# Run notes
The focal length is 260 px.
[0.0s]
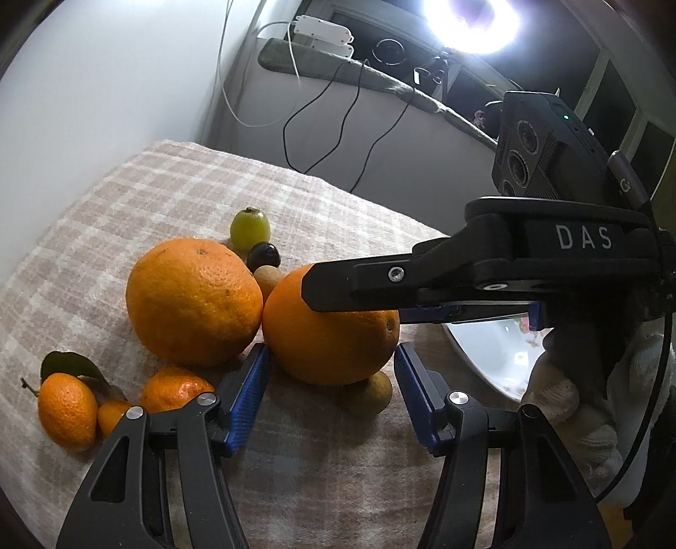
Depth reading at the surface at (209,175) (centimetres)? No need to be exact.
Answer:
25 cm
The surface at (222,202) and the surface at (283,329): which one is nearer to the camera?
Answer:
the surface at (283,329)
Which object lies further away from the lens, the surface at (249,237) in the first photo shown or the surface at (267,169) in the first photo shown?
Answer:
the surface at (267,169) in the first photo shown
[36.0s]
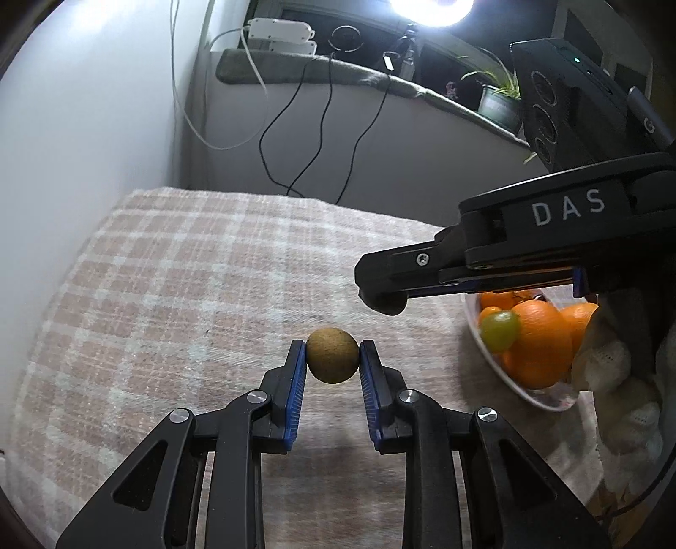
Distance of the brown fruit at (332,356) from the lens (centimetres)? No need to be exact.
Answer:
11 cm
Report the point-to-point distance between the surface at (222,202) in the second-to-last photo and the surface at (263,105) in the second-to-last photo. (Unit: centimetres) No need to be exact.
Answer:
41 cm
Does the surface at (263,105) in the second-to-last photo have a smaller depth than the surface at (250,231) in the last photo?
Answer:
no
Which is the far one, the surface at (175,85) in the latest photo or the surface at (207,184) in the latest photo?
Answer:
the surface at (207,184) in the latest photo
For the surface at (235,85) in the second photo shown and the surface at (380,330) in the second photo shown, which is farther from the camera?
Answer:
the surface at (235,85) in the second photo shown
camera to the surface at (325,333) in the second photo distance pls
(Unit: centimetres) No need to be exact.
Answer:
12 cm
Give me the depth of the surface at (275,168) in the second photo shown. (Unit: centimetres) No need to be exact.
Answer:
51 cm
